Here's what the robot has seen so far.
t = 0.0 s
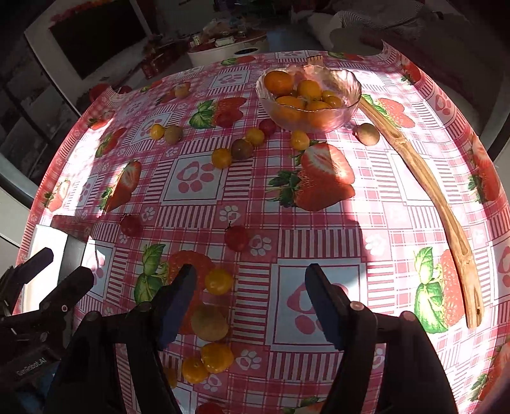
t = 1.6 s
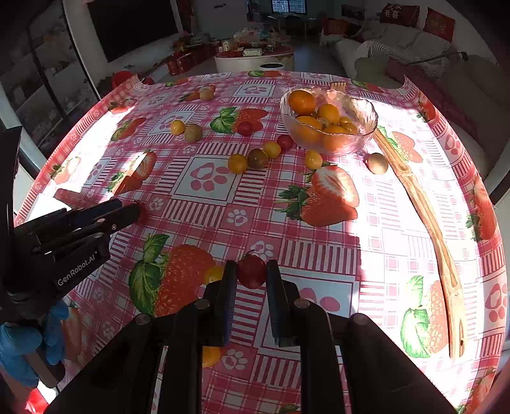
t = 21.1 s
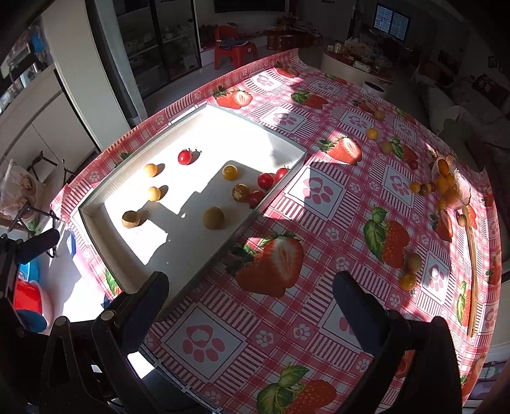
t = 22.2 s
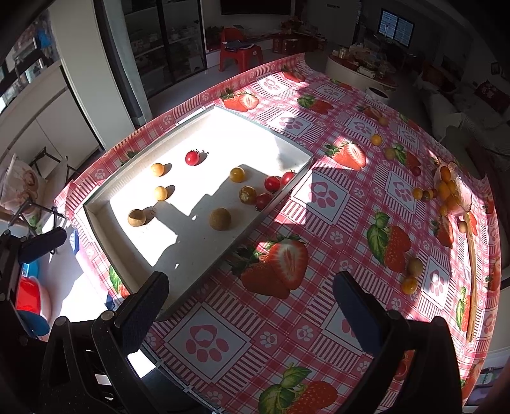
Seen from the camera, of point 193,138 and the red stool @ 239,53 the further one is the red stool @ 239,53.
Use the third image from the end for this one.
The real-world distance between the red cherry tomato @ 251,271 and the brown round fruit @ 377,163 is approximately 18.0 cm.
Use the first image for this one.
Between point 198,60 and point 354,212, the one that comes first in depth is point 354,212.
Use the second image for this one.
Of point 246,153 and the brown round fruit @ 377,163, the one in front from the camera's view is the brown round fruit @ 377,163.
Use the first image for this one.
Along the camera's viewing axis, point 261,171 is 18.8 cm out.
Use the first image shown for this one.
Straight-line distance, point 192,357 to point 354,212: 17.7 cm.
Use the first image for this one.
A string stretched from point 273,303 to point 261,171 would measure 12.1 cm.
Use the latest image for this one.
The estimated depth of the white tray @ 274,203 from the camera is 23.1 cm.
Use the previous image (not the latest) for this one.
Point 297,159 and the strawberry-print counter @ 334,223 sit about 10.8 cm from each other.
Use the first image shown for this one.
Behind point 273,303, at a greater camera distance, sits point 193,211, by 4.9 cm.
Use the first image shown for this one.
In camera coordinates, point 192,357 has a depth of 11.6 cm.
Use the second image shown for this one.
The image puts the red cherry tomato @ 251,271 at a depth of 11.4 cm.
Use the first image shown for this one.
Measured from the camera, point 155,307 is 7.2 cm away.
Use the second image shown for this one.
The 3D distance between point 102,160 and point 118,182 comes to 11.3 cm.
